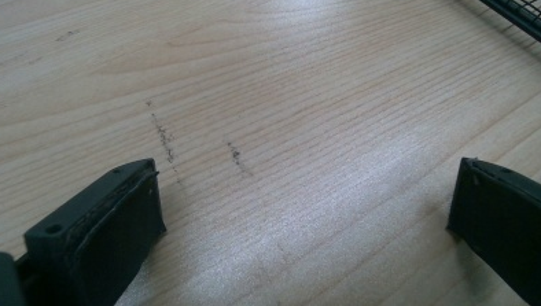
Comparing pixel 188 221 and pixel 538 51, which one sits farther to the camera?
pixel 538 51

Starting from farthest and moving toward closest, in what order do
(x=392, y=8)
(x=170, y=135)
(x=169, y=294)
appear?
(x=392, y=8) → (x=170, y=135) → (x=169, y=294)

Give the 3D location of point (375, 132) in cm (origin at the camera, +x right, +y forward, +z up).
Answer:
(3.9, 10.9, 0.8)

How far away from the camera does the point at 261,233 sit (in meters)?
0.094

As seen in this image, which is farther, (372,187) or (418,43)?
(418,43)

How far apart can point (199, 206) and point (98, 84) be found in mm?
71

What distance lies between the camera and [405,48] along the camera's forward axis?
0.127 meters

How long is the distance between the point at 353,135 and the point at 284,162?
2.8 centimetres

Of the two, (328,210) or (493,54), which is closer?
(328,210)

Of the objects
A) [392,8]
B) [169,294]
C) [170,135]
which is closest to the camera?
[169,294]

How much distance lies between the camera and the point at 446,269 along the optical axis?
88 mm

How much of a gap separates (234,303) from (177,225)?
0.098 feet

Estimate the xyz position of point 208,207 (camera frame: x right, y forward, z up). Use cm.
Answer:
(-2.1, 9.9, -1.8)

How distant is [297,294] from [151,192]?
0.164 ft

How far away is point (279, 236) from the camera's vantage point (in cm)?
9.4

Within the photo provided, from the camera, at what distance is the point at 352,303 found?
8.4 cm

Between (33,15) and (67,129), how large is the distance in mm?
74

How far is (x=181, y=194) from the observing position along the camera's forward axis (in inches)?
3.98

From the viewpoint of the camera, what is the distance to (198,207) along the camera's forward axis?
0.323 ft

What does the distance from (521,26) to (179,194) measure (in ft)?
0.511

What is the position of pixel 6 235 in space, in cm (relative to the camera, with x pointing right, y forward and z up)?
(-8.5, 9.6, -2.7)

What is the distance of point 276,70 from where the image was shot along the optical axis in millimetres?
124

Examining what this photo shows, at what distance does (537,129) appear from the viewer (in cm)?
10.8
